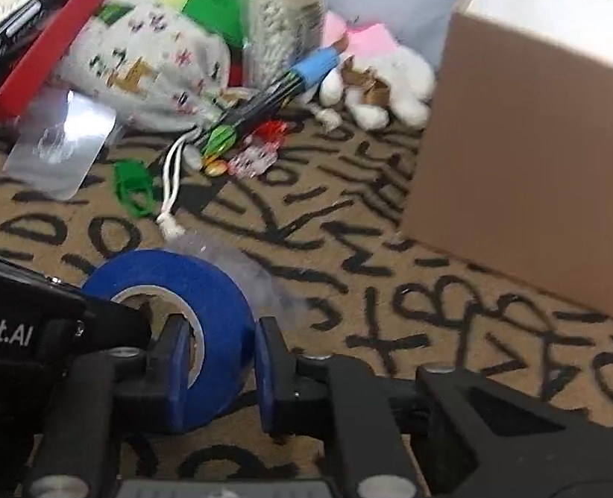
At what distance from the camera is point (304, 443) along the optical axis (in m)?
0.178

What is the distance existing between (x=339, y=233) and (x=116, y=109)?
0.142 m

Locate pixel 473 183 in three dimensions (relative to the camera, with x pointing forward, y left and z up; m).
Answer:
(0.241, -0.076, 0.028)

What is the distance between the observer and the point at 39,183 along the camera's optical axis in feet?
0.846

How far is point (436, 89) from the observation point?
22.2 centimetres

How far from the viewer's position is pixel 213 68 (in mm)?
305

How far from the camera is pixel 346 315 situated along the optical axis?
22.5cm

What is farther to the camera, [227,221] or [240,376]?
[227,221]

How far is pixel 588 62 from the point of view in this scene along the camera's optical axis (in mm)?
184

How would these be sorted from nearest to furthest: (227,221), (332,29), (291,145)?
(227,221) < (291,145) < (332,29)

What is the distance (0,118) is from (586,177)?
0.283 m

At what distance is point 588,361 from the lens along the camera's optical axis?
225mm

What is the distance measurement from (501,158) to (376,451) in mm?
185

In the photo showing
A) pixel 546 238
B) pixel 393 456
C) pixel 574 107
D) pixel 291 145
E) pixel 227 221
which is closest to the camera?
pixel 393 456

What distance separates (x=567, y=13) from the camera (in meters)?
0.388

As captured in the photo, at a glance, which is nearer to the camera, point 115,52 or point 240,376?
point 240,376

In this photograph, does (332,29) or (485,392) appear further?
(332,29)

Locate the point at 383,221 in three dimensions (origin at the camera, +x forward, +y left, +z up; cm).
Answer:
(28.0, -3.9, 1.4)

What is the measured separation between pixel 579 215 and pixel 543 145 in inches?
1.48

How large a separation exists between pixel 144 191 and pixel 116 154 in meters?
0.039

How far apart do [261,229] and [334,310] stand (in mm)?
58

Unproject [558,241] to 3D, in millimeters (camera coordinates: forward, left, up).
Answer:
(238, -117, 2)

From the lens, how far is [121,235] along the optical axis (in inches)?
9.59
